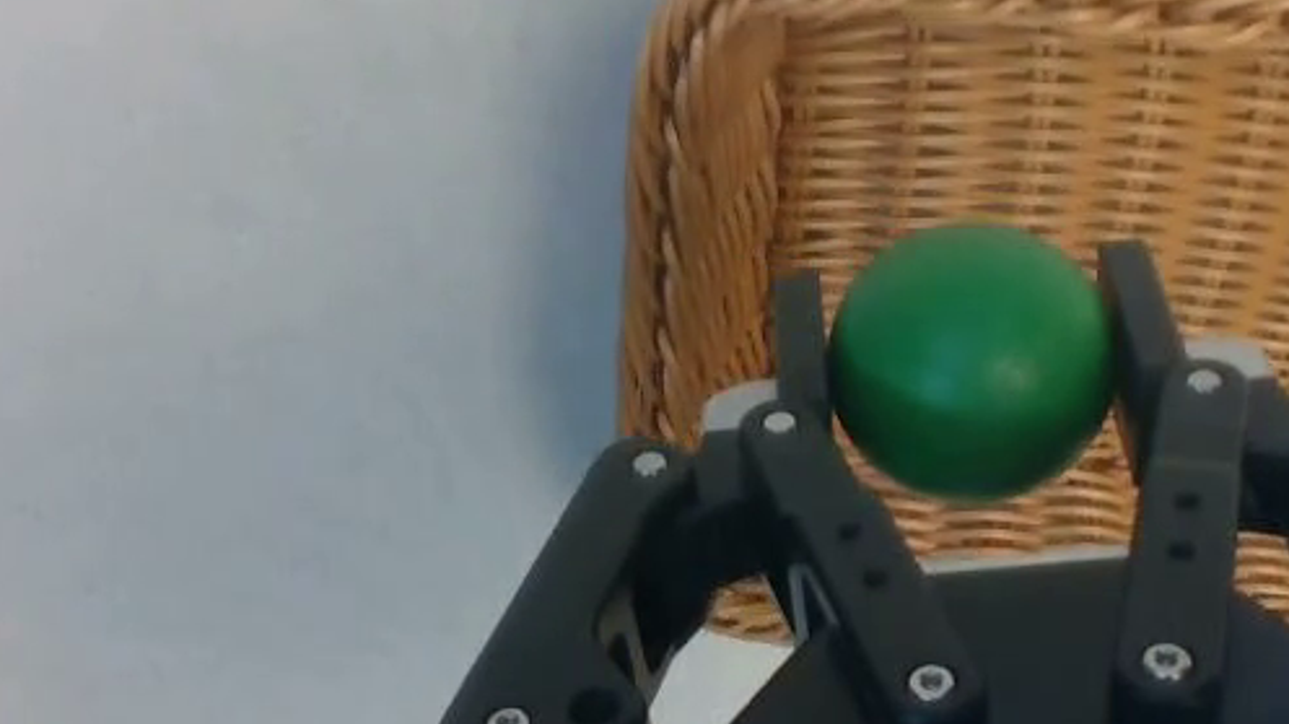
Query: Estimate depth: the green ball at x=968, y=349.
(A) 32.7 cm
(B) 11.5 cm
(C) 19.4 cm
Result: C
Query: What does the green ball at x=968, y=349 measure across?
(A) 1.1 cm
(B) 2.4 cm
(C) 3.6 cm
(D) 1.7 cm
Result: C
